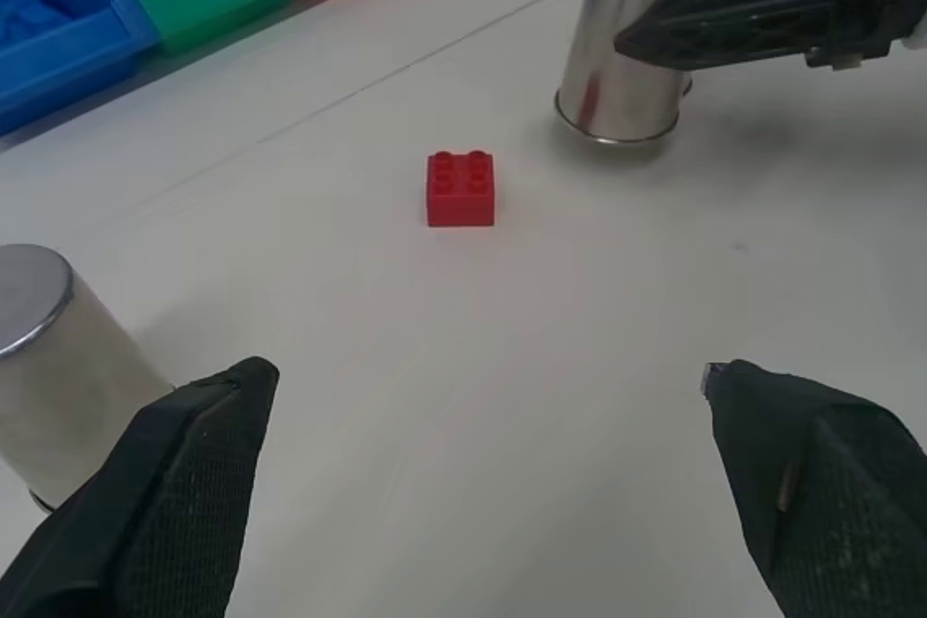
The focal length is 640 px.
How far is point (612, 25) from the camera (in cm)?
26.8
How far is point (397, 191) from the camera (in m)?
0.318
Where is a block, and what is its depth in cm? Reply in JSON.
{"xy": [461, 189], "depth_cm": 29.1}
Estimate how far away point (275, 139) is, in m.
0.352
